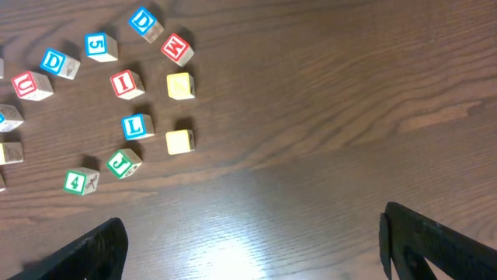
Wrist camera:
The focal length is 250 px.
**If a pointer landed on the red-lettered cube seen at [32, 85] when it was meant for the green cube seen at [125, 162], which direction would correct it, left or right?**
right

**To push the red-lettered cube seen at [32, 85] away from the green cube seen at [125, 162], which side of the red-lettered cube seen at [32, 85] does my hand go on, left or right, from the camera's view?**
right

